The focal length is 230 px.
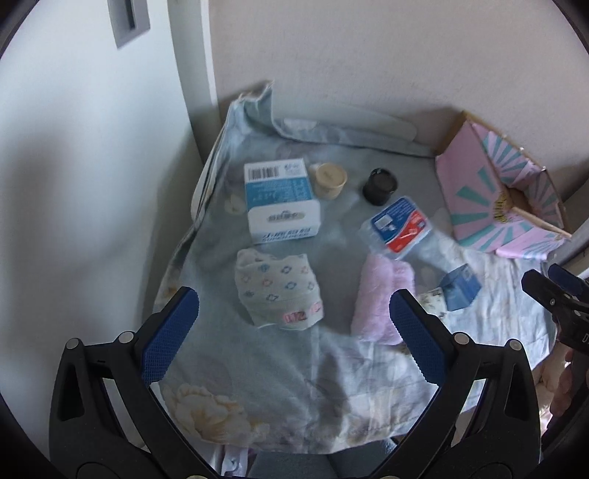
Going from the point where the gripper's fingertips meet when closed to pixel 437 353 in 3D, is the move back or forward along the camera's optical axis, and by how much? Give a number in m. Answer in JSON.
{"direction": "back", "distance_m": 0.073}

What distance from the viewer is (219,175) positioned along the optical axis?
22.4 cm

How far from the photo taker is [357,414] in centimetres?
13.9

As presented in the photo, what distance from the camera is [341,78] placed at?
0.199 metres

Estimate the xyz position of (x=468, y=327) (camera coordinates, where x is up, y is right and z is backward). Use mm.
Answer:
(-97, 189, -173)

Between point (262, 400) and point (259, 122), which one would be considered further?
point (259, 122)

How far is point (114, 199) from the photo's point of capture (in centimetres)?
14.0

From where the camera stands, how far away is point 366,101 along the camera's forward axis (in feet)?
0.736

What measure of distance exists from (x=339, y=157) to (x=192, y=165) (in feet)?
0.618

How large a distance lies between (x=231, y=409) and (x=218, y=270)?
0.394 ft

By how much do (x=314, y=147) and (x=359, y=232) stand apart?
4.70 inches

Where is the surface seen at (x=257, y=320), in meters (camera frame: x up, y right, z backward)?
(-0.065, -0.028, -0.167)

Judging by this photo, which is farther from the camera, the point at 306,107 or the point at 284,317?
the point at 306,107

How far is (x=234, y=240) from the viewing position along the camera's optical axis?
19.9 centimetres

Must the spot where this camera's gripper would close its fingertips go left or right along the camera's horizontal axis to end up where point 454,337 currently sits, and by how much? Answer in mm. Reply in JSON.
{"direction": "right", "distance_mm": 58}

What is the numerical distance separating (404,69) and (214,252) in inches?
10.88

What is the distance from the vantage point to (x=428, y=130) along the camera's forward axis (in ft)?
0.815

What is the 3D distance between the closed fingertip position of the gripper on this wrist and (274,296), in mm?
31

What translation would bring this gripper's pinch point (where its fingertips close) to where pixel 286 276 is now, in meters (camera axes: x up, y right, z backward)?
(0.007, -0.005, -0.030)

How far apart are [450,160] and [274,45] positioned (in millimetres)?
271

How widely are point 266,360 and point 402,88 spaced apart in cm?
30.9

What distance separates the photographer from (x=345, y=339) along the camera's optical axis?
16.9cm

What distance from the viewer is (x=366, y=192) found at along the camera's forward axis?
23.2 centimetres

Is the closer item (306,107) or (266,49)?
(266,49)

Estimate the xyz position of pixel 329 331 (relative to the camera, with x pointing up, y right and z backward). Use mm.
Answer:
(-76, 30, -172)
